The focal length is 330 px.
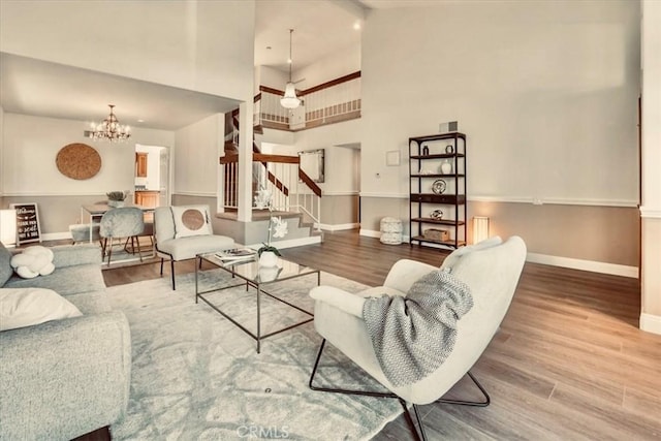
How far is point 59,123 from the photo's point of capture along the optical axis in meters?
6.41

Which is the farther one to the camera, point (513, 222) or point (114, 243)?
point (114, 243)

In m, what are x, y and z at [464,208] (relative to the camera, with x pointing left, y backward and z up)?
(-2.29, -5.59, 0.21)

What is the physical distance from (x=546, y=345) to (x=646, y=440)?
902 millimetres

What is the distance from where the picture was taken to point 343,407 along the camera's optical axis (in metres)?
1.63

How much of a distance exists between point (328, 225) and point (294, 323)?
5.72 meters

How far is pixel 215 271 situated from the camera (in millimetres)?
4164

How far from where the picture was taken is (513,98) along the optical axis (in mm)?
4910

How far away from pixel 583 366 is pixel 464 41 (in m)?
5.20

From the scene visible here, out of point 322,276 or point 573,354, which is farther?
point 322,276

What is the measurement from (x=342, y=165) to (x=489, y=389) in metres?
6.87

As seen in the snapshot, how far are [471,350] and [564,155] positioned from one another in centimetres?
429

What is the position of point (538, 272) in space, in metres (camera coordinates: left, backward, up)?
(-2.74, -4.29, -0.68)

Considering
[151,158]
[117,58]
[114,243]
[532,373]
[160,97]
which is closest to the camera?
[532,373]

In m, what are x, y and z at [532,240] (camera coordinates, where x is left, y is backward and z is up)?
(-3.00, -4.85, -0.29)

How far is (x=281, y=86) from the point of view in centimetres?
1003

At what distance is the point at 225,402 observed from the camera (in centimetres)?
166

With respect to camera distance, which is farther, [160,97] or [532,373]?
[160,97]

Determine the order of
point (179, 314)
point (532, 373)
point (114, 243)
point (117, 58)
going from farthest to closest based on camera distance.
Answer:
point (114, 243)
point (117, 58)
point (179, 314)
point (532, 373)

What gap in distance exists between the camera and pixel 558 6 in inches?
176

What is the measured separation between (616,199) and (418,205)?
2857mm

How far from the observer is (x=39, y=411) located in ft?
3.60

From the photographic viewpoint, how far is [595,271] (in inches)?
169
